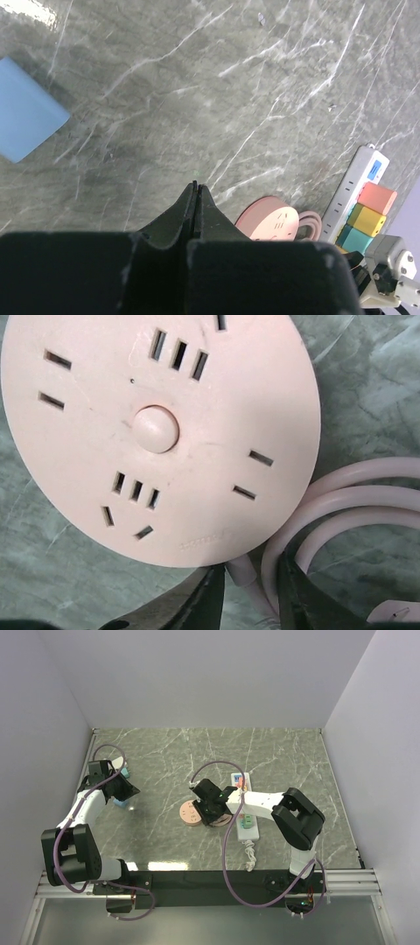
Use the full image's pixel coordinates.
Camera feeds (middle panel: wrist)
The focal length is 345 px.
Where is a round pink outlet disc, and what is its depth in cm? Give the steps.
Location: (154, 425)
Edges: (15, 439), (319, 439)
Size in pixels = 319 - 15 = 304 px
True size ≈ 10.1 cm
Distance = focal length · true size / size in pixels = 345 · 10.1 / 304 = 11.5 cm
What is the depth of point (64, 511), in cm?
12.4
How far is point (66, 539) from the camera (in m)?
0.164
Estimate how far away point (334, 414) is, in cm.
12.5
